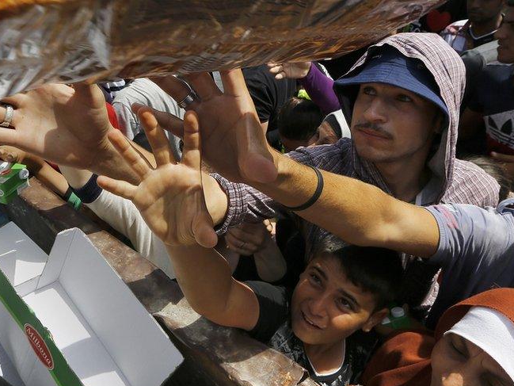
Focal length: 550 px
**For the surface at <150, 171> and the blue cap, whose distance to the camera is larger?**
the blue cap

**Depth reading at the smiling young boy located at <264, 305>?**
932 mm

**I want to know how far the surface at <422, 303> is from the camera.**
1108 mm

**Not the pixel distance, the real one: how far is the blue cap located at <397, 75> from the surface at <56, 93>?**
566 mm

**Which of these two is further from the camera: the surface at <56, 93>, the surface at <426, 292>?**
the surface at <426, 292>

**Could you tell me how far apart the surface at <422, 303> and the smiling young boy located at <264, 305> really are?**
359 mm

